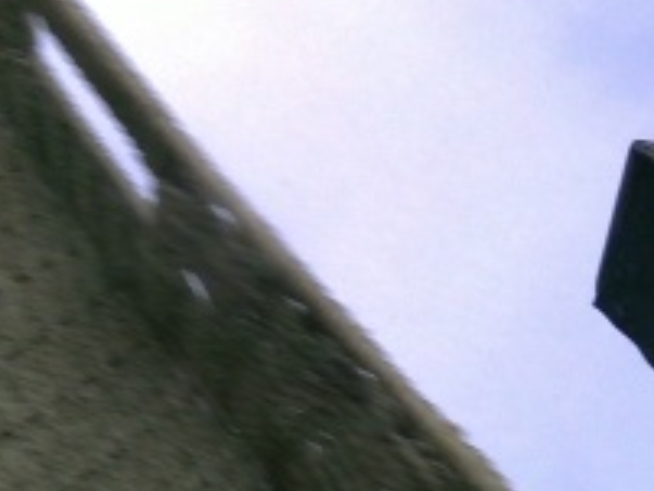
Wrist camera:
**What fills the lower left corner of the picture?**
It is a blurry, grey-brown surface with a rough, speckled look, too unclear to name for certain.

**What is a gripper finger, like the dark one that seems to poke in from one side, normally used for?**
Grasping and holding objects

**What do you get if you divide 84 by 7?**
Dividing 84 by 7 gives 12.

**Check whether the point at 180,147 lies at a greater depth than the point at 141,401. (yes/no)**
No.

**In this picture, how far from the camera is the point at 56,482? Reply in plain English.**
0.225 m.

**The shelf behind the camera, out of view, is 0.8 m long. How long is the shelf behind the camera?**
The shelf behind the camera is 0.8 m long.

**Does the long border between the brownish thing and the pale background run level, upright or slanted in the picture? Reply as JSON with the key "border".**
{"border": "slanted"}

